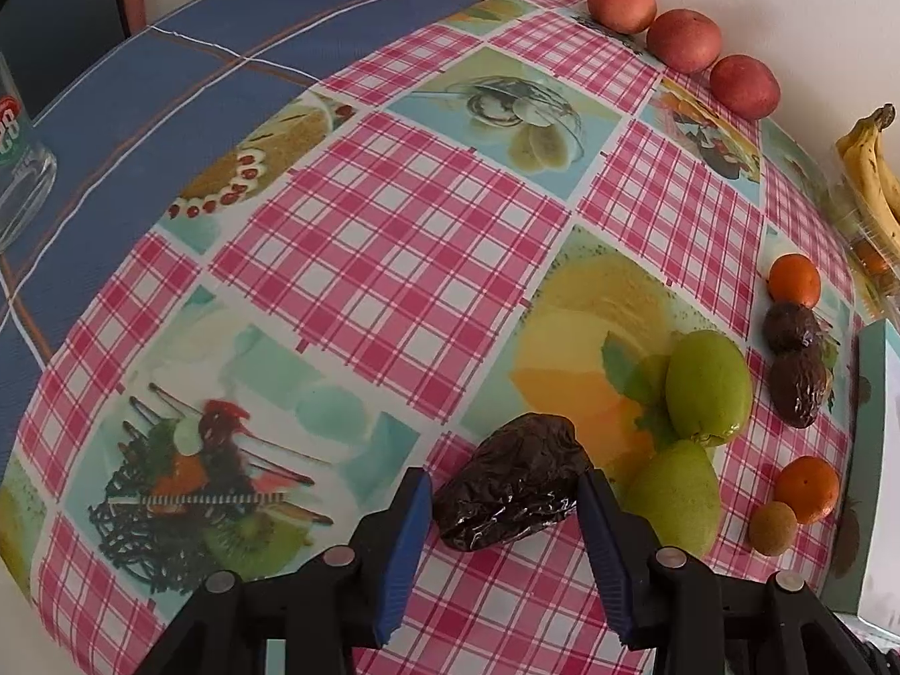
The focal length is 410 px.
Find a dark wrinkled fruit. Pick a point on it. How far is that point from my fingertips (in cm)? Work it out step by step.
Where the fingertips would meet: pixel (498, 476), depth ≈ 13.1 cm
Dark wrinkled fruit: pixel (513, 482), depth ≈ 12.2 cm
Ahead = object depth - fingertip depth = 12.2 - 13.1 = -0.9 cm
Right of the fingertips ≈ 0.5 cm
Down from the fingertips ≈ 0.0 cm
Total distance = √(ahead² + right² + down²) = √((-0.9)² + 0.5² + 0.0²) = 1.0 cm
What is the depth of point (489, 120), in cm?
20.7
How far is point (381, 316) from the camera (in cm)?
15.5
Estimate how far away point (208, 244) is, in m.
0.14
